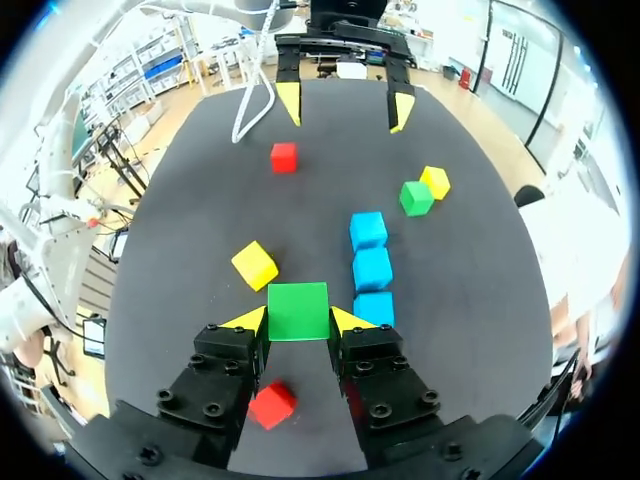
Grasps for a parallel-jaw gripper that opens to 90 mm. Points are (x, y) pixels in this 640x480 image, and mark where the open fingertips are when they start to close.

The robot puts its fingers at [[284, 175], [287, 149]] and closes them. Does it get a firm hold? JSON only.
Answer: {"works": true}

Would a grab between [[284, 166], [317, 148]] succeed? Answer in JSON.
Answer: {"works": false, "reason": "finger_hits_object"}

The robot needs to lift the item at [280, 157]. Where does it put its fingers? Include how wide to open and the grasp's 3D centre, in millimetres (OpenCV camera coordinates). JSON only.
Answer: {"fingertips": [[266, 171], [302, 153]], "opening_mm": 60, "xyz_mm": [-29, -99, 285]}

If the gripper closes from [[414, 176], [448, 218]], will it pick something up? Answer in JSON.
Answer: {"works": false, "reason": "slips"}

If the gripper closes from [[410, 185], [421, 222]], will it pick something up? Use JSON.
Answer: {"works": true}

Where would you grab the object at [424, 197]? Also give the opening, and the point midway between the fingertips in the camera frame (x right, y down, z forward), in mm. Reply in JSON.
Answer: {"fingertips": [[392, 193], [434, 212]], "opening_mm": 62, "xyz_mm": [135, -38, 240]}

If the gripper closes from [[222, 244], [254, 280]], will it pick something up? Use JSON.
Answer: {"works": false, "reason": "finger_hits_object"}

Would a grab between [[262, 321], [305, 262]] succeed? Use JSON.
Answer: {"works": false, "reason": "misses"}

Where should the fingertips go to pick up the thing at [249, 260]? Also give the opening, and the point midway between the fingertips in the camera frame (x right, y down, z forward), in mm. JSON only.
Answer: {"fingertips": [[238, 285], [278, 254]], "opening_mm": 53, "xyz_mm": [-48, 38, 208]}

